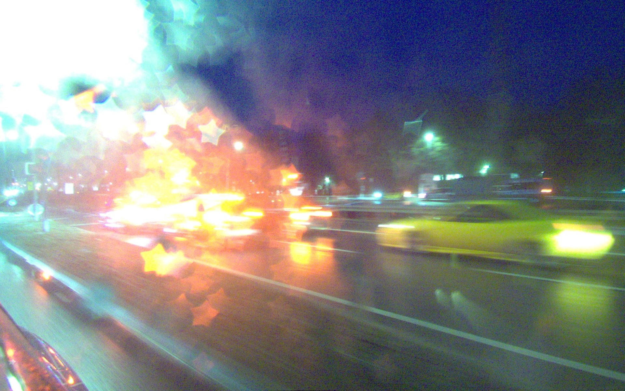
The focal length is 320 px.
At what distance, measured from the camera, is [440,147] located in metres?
48.8

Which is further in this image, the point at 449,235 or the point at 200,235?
the point at 200,235

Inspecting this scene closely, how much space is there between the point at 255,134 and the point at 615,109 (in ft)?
211

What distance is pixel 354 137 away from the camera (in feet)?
203

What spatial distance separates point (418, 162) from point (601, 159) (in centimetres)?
3404

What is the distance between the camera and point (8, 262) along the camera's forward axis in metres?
7.45

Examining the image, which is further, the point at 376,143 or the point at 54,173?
the point at 376,143

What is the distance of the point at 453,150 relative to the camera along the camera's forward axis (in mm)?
43869

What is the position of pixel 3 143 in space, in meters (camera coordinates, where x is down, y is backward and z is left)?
(-6.18, -40.61, 38.02)

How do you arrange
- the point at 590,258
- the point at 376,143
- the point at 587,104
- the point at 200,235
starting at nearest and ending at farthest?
the point at 590,258 → the point at 200,235 → the point at 587,104 → the point at 376,143

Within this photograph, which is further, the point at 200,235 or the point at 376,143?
the point at 376,143

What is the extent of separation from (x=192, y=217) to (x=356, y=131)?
56.0m

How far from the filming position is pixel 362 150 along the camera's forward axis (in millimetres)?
62971

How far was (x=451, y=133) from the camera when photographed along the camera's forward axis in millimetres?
46229

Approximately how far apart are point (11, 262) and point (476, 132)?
48736mm

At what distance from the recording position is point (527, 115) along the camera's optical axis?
4186 cm

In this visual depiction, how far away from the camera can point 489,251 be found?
6704 mm

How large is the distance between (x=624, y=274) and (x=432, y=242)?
326 cm

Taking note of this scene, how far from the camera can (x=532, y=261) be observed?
245 inches

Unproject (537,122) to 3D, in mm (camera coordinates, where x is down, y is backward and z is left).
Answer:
(-4682, -21636, -15348)

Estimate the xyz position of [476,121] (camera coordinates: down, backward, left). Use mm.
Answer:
(-10313, -47094, -24474)

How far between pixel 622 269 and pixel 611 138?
22.6 m

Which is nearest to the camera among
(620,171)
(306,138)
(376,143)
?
(620,171)
